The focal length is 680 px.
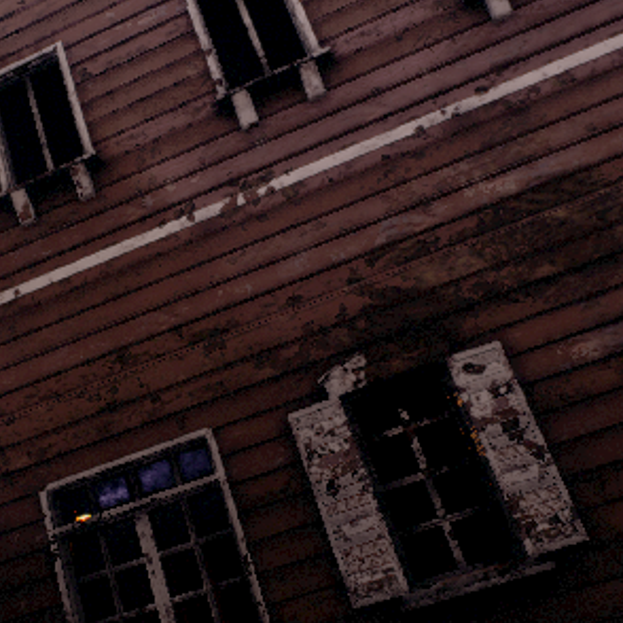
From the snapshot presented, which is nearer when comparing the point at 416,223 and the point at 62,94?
the point at 416,223

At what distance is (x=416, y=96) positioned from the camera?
560 centimetres

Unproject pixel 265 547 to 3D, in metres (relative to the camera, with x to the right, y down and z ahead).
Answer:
(-0.32, 1.63, 4.48)

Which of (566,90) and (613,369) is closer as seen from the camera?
(613,369)

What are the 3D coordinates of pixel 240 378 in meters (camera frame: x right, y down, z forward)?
(-0.54, 0.51, 4.93)

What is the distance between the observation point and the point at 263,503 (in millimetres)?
4574

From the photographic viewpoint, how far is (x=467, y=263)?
16.6 feet

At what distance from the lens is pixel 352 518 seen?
14.6 feet

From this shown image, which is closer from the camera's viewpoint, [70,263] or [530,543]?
[530,543]

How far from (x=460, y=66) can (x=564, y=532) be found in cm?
346

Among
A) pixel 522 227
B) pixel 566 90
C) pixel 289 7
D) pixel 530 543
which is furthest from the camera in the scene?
pixel 289 7

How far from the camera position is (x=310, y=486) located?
4590 millimetres

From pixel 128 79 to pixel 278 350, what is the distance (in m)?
2.82

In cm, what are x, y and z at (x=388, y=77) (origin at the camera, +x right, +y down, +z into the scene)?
(53, -174, 569)

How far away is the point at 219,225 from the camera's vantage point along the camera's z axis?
5.39 m

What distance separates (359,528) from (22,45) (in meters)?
5.21

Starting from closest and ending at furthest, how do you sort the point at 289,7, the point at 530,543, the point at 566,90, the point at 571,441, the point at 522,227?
1. the point at 530,543
2. the point at 571,441
3. the point at 522,227
4. the point at 566,90
5. the point at 289,7

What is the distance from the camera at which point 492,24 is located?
575 centimetres

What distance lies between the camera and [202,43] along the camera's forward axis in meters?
5.98

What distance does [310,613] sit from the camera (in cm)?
429

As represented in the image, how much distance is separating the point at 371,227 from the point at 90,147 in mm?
2474

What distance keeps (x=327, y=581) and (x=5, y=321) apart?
3.29m

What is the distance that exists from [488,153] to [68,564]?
14.0 feet
